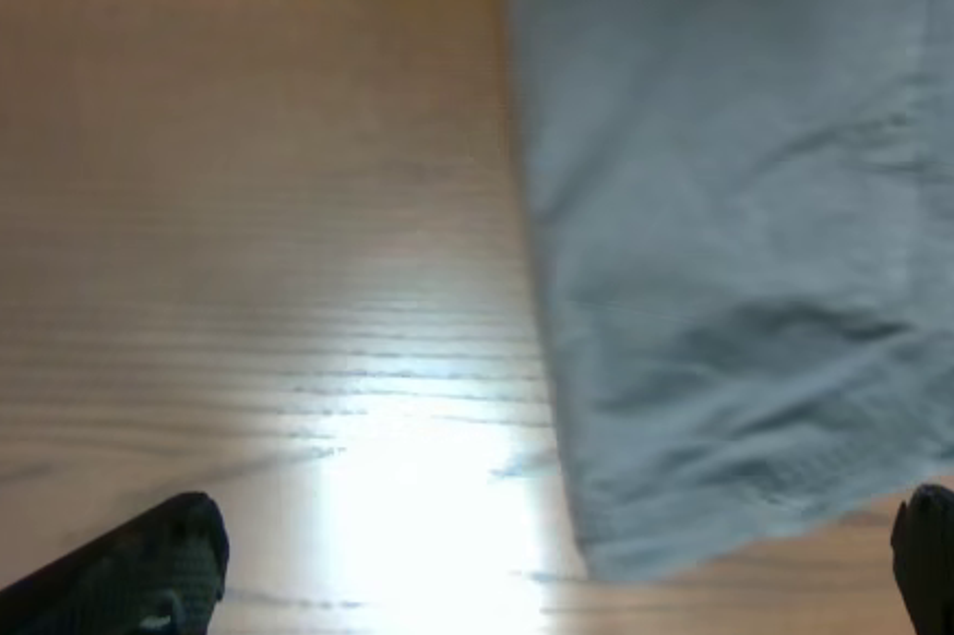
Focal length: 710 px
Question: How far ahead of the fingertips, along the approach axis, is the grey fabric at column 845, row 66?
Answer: 21.3 cm

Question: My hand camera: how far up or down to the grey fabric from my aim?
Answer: up by 2.5 cm

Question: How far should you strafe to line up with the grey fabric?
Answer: right by 11.1 cm

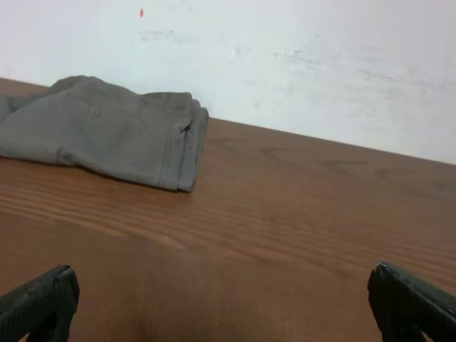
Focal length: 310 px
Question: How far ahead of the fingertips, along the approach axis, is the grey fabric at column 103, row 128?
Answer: 34.3 cm

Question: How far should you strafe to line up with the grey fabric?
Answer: left by 17.1 cm

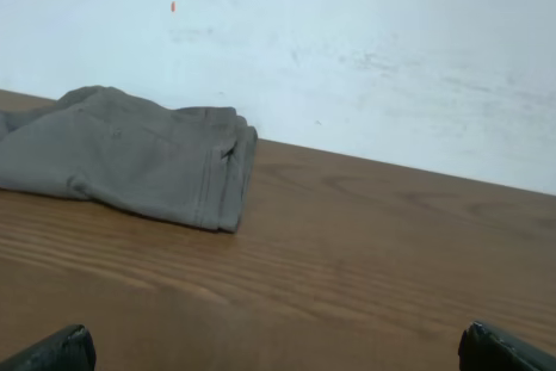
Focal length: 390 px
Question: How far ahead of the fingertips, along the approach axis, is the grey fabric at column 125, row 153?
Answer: 34.3 cm

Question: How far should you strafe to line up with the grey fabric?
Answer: left by 17.1 cm

